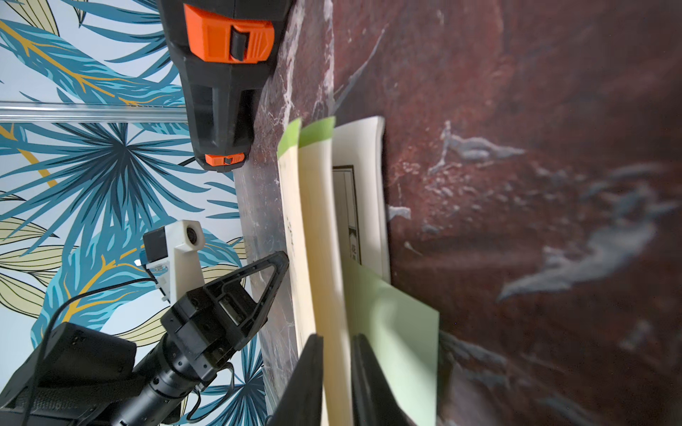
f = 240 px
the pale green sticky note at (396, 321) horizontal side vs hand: right
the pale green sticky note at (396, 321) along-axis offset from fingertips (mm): 9
